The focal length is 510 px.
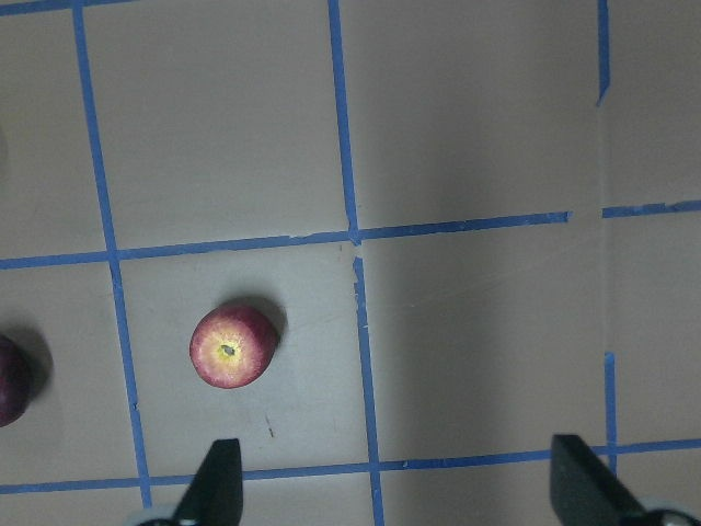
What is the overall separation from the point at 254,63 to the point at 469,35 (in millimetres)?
199

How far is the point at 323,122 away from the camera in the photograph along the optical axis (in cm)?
47.8

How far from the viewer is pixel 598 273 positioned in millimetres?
489

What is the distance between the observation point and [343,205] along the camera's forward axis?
488 mm

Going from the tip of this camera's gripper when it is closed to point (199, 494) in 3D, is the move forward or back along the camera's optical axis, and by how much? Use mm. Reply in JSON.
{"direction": "back", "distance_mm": 44}

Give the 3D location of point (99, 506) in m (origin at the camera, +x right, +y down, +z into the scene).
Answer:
(-0.269, 0.256, 0.536)

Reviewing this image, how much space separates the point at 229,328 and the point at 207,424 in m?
0.138

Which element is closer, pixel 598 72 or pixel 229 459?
pixel 229 459

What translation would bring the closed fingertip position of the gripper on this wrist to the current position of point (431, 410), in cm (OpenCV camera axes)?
(6.6, 8.9, 35.2)

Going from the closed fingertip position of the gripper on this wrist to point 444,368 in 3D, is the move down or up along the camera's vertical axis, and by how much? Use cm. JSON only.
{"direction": "down", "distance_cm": 4.6}

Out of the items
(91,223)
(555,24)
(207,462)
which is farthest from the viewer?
(91,223)

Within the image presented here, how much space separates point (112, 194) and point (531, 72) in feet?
1.355

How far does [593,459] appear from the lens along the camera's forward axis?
12.7 centimetres

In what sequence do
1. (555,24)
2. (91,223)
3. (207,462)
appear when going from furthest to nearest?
(91,223) → (555,24) → (207,462)

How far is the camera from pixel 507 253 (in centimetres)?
48.9

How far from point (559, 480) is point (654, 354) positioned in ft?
1.419

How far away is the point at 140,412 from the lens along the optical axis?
52.1 centimetres

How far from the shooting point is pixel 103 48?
1.556 feet

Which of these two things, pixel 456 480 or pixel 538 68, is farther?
pixel 456 480

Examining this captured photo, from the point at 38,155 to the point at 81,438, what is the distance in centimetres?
29.0

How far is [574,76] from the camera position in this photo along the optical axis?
1.530 feet

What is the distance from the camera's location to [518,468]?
518 mm

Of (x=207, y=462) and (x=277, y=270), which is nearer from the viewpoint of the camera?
(x=207, y=462)

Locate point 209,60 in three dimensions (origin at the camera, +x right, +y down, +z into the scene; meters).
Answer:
(-0.134, -0.190, 0.473)

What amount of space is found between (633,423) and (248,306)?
0.401 metres

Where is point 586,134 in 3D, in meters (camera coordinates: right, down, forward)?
(0.217, -0.122, 0.473)

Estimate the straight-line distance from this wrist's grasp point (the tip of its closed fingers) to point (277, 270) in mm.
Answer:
353
